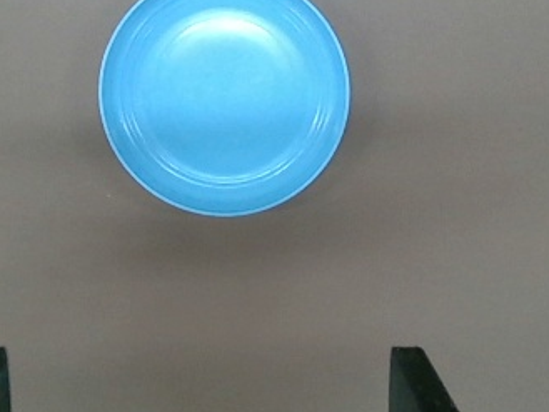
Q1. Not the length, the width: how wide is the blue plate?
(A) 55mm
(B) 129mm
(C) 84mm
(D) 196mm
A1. D

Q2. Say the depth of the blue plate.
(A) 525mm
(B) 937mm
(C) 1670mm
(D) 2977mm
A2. A

